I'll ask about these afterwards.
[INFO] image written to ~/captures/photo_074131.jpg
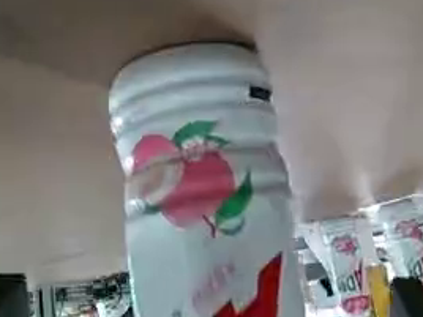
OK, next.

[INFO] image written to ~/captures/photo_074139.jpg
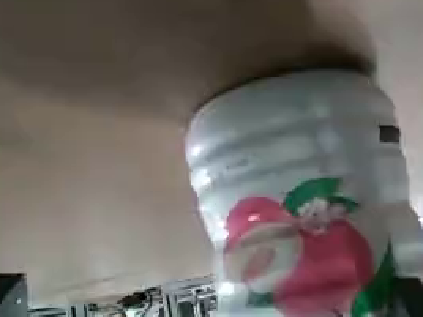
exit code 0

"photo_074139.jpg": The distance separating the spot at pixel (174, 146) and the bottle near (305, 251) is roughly 8.1 centimetres.
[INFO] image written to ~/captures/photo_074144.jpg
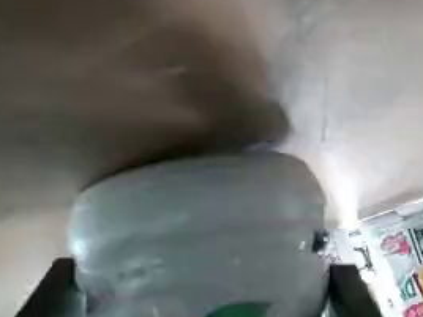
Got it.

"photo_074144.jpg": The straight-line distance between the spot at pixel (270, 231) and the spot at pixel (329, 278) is 2.7 centimetres.
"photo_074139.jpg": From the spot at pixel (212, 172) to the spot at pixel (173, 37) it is 5.2 centimetres.
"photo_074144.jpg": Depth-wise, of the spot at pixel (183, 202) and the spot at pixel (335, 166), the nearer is the spot at pixel (183, 202).
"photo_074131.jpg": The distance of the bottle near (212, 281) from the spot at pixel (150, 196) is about 3.6 centimetres.
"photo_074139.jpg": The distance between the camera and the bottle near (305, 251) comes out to 15.5 centimetres.
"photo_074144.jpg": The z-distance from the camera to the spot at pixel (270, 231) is 12.1 centimetres.
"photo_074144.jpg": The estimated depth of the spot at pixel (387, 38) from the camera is 9.6 centimetres.
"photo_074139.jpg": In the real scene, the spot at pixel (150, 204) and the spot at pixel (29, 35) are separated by 21.8 centimetres, point to point.
